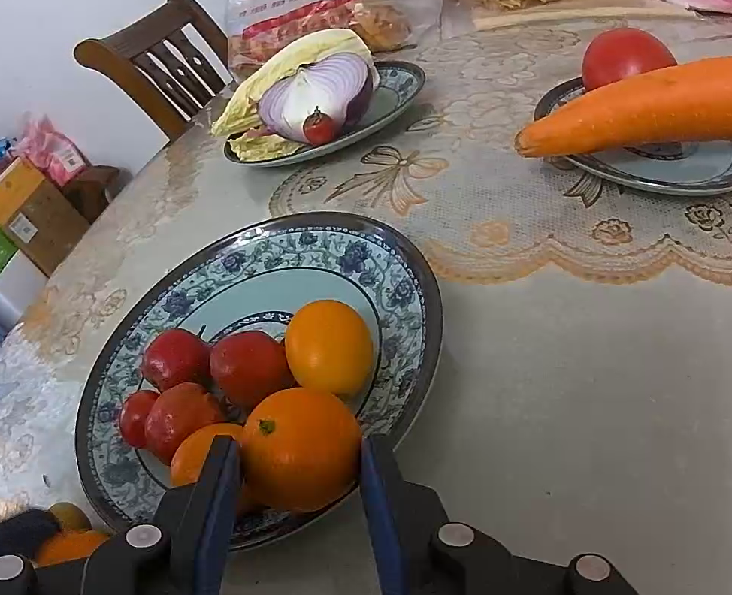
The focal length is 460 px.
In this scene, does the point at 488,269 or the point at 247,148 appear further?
the point at 247,148

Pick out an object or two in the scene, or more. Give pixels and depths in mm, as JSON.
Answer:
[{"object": "small tomato", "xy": [321, 129], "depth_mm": 287}, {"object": "large blue-patterned plate", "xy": [378, 269], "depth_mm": 205}, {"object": "carrot", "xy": [671, 107], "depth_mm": 170}]

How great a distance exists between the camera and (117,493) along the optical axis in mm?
155

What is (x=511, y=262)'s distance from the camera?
0.646 feet

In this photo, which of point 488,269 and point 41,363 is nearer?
point 488,269

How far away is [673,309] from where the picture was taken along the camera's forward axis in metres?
0.152

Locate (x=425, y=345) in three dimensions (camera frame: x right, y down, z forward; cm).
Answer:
(2.1, 1.6, 15.8)

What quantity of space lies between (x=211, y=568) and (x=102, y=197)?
1.765 meters

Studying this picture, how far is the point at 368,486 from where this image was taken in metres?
0.101

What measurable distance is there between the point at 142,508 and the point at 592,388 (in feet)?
0.563

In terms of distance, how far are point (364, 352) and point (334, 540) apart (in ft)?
0.211

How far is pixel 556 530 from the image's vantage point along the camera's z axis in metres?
0.116

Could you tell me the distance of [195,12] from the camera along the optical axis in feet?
2.834

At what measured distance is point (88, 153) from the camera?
1.479 m

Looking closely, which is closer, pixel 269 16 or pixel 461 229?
pixel 461 229

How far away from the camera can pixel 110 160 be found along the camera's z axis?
4.913 ft

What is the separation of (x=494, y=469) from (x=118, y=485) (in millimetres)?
147

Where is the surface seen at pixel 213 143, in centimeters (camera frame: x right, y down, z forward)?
(-15.5, -16.4, 44.7)
